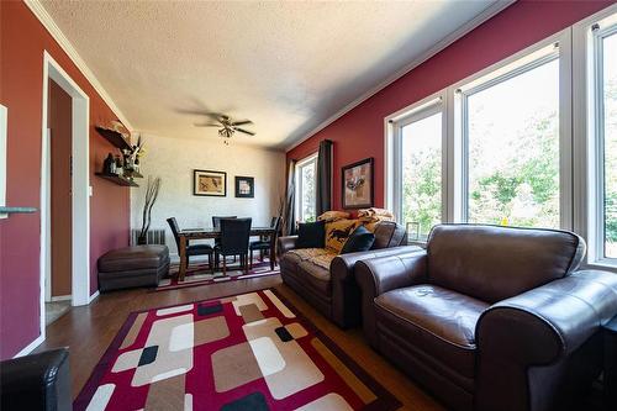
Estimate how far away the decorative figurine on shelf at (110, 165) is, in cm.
301.4
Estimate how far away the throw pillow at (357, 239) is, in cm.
220.7
